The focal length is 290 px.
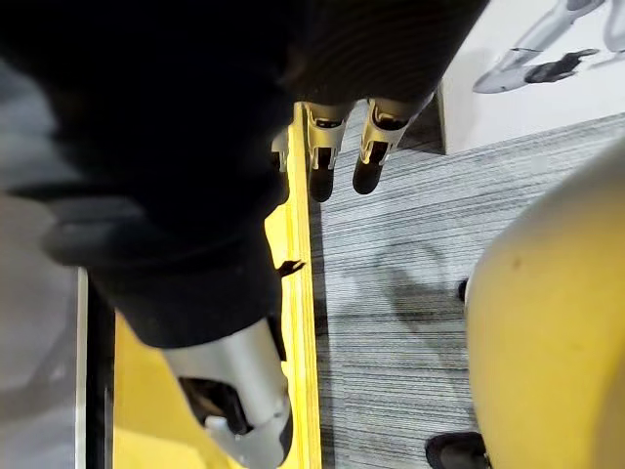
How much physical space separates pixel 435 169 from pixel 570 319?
0.51 m

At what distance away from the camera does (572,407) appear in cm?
10.5

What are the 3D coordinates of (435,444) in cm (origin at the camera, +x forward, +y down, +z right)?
(52.5, 35.7, 23.5)

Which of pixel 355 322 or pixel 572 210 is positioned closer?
pixel 572 210

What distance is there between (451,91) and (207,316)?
0.40m

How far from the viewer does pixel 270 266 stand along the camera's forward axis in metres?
0.07

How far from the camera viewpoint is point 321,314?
2.119ft

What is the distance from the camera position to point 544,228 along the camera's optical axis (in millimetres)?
130

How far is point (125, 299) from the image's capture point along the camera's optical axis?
6.2 centimetres

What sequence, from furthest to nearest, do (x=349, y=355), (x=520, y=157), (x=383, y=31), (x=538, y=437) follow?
(x=349, y=355), (x=520, y=157), (x=538, y=437), (x=383, y=31)

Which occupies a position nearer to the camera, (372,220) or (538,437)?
(538,437)

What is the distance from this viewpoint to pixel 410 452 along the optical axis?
1.793ft

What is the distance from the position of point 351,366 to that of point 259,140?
622mm

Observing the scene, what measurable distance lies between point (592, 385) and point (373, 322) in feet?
1.66

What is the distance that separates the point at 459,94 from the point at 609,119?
28.5 cm

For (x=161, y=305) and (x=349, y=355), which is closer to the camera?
(x=161, y=305)

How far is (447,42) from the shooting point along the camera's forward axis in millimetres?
61

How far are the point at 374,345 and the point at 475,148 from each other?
419mm

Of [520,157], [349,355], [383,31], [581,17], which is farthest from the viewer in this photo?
[349,355]

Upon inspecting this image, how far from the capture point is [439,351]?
1.772ft

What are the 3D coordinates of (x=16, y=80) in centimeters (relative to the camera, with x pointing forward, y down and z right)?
(4.1, -2.4, -4.2)

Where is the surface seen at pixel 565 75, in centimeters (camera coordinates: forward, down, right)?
(32.8, -19.6, 30.0)

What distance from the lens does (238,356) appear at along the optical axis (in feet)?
0.23
